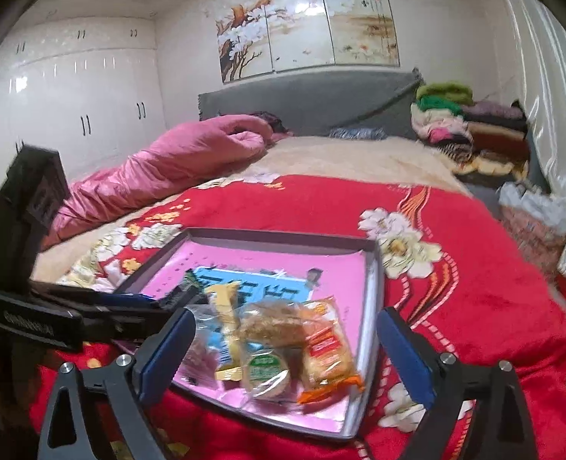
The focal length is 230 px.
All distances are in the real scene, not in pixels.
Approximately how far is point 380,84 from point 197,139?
162.5 cm

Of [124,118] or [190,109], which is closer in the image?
[124,118]

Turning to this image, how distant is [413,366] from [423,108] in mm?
1810

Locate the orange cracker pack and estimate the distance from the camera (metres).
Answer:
[327,354], 0.146 metres

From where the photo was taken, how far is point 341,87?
168.6 centimetres

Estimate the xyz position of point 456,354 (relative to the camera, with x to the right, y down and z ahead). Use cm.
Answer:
(14.0, 9.8, 13.0)

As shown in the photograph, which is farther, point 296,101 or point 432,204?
point 296,101

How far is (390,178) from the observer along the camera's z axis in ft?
2.069

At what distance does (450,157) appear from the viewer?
3.654 ft

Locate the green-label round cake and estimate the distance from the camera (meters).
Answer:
[265, 373], 0.139 meters

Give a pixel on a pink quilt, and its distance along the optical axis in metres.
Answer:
(168,168), 0.732 metres

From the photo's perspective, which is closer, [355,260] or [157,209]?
[355,260]

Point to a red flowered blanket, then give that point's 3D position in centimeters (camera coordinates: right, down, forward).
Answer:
(480, 267), at (24.9, 4.2, 21.4)

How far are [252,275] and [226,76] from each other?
2572 millimetres

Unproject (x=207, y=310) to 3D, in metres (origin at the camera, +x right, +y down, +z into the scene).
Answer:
(-0.067, 0.070, 0.189)

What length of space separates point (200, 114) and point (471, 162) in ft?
8.246

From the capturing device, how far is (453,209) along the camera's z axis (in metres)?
0.385

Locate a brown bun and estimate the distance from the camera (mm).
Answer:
(275, 324), 151 mm

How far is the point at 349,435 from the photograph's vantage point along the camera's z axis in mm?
94

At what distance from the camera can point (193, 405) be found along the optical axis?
0.130 metres

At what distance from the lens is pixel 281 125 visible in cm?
187.4

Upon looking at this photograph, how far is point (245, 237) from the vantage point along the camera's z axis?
1.121ft
